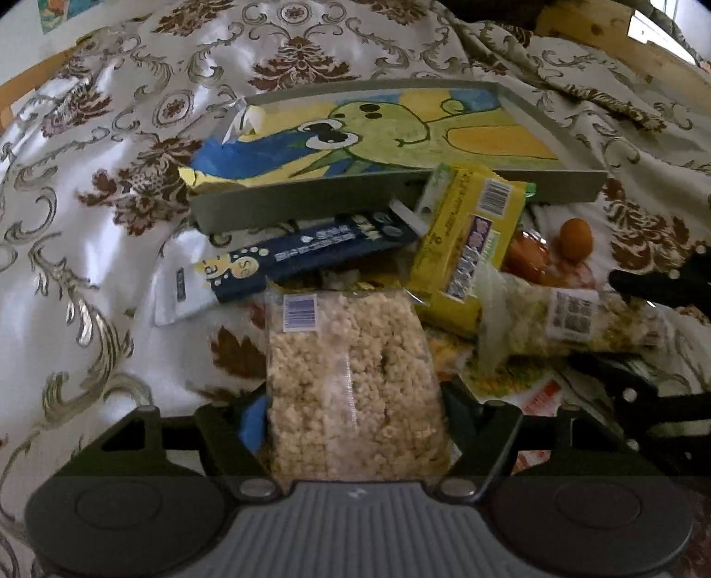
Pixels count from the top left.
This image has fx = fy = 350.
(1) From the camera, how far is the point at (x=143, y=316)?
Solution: 17 cm
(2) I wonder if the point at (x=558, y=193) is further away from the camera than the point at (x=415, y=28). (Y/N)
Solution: N
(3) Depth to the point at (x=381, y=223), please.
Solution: 22 cm
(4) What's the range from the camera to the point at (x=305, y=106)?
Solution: 39 cm
